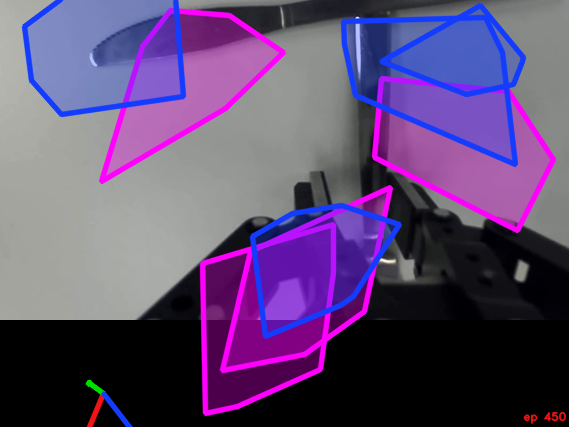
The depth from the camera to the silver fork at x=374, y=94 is 15.4 centimeters.
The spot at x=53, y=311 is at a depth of 21.1 centimeters.
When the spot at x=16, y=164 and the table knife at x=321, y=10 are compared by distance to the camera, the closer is the table knife at x=321, y=10.
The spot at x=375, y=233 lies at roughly 17.7 centimeters from the camera.
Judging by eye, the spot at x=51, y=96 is 17.5 centimeters from the camera.
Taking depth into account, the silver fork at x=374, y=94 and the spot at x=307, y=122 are 3.2 centimeters apart.
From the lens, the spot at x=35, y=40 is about 16.8 centimeters away.
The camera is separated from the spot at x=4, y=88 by 17.6 centimeters.
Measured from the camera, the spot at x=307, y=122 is 16.5 centimeters away.
